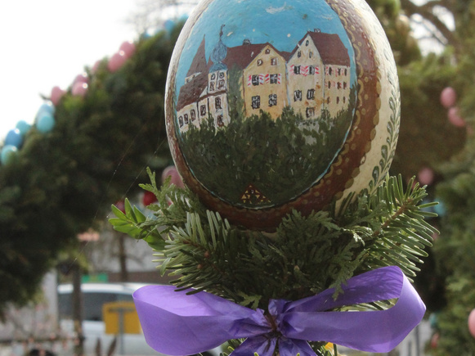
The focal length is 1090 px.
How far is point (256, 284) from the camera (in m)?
0.69
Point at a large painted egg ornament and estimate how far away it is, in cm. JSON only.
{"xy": [280, 93], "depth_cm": 64.5}
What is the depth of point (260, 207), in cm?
66.9
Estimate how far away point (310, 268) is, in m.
0.68
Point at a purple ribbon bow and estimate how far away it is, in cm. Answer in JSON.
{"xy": [287, 332], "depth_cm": 69.0}
